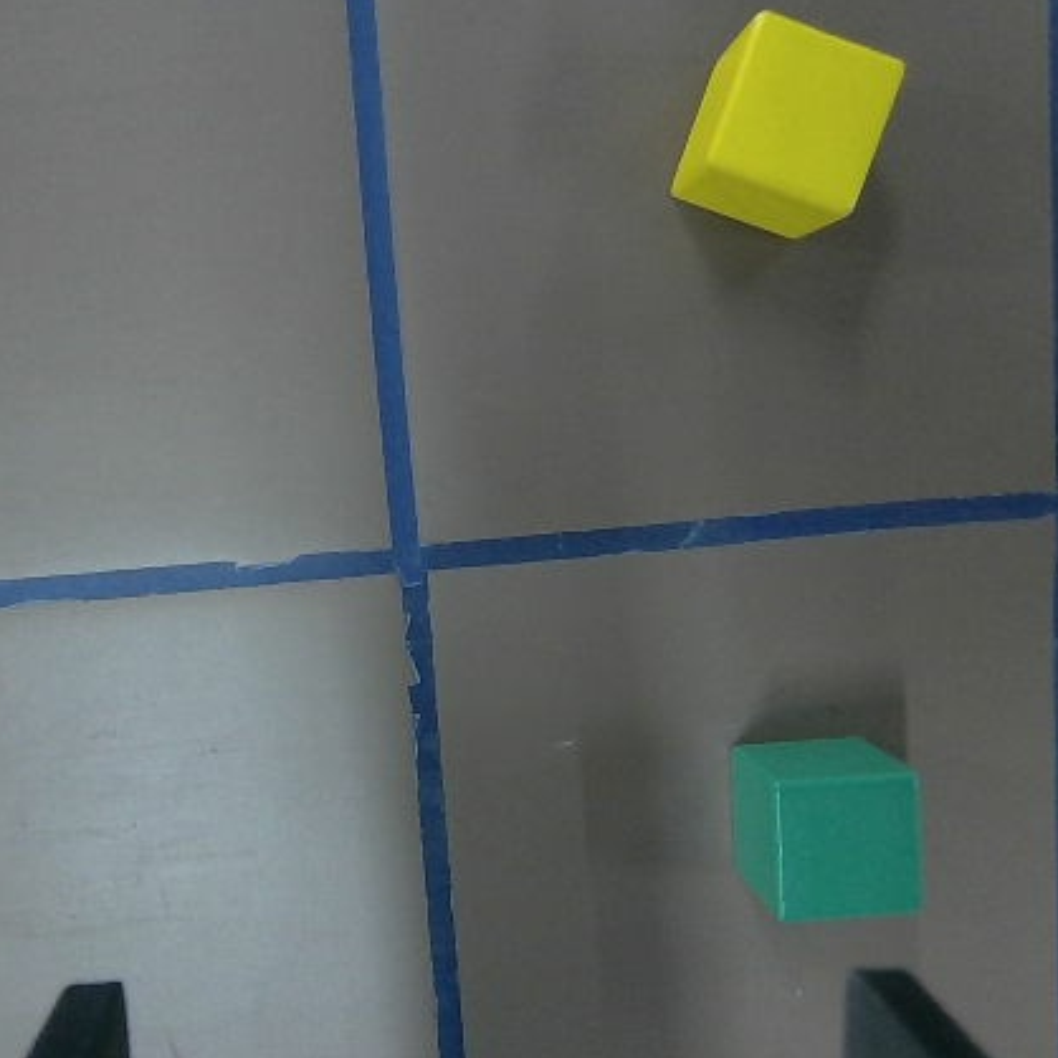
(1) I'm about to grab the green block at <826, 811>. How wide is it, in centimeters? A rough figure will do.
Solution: roughly 6 cm
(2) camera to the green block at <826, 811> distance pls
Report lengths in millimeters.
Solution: roughly 389 mm
